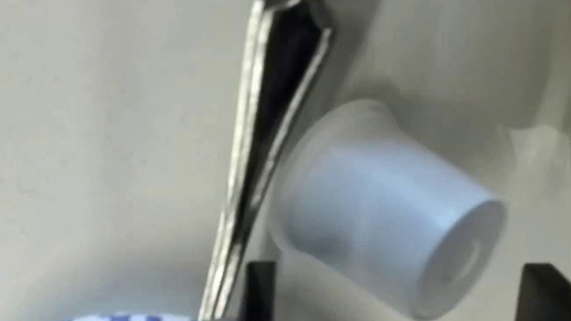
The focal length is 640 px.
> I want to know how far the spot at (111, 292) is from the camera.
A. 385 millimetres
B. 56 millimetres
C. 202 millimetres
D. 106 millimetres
C.
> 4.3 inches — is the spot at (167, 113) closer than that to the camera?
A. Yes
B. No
B.
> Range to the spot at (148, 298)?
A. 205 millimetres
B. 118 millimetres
A.
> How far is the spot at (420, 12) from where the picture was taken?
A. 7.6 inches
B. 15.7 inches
A.
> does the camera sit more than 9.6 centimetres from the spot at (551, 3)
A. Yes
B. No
A.
